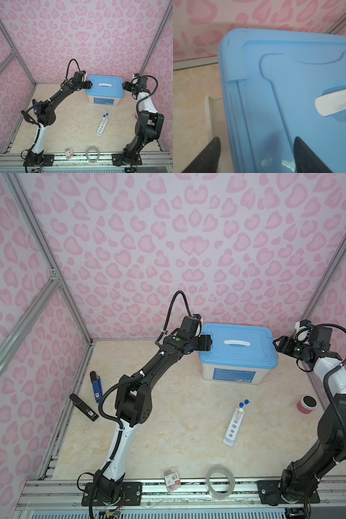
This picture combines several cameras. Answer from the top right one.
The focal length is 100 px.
The in-plane displacement between the gripper axis and the lid @ column 304, row 87 amounts to 67 mm to the right and 20 mm up.
Moving straight along its axis, the tool tip reaches the level of the lid @ column 304, row 87 after 61 mm.
